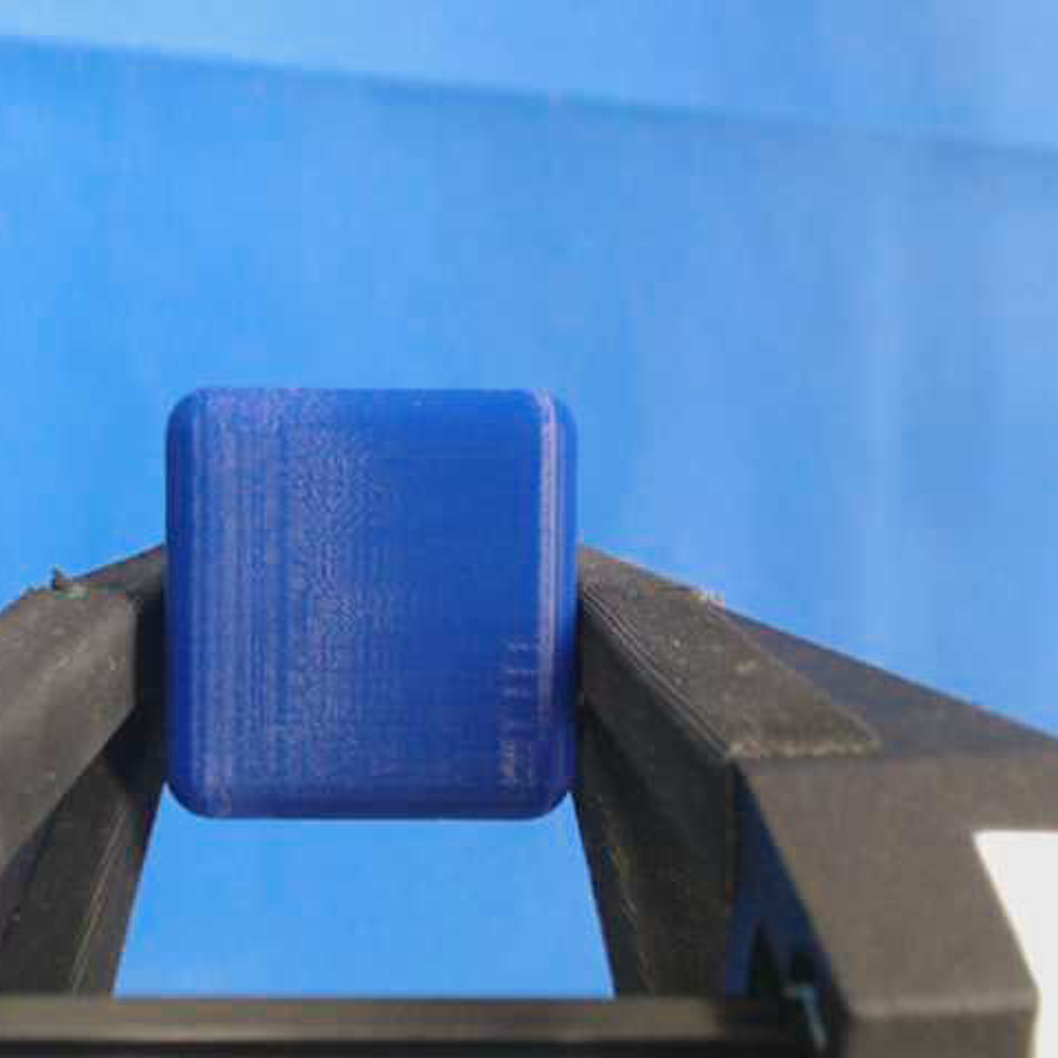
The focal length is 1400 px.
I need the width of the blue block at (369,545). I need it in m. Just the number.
0.037

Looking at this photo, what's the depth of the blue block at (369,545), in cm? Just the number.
12.7

